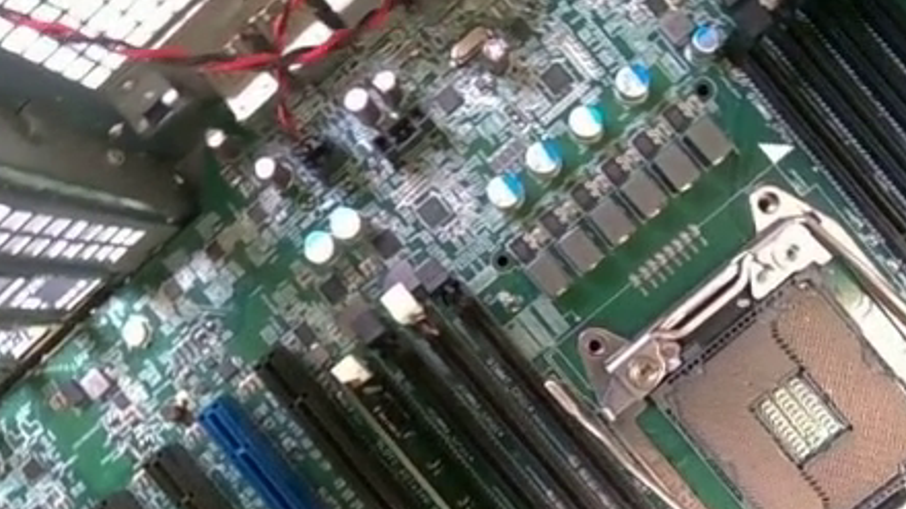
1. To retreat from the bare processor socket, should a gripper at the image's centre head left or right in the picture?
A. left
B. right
A. left
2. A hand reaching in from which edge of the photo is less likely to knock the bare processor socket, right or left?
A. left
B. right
A. left
